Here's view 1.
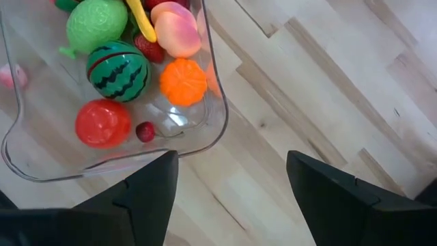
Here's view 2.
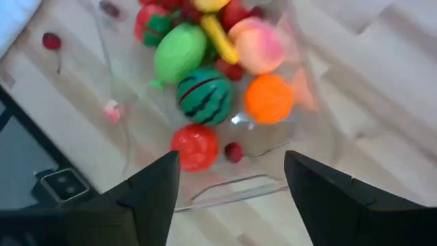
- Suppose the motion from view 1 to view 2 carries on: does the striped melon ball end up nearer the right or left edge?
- right
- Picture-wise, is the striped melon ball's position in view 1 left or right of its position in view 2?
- left
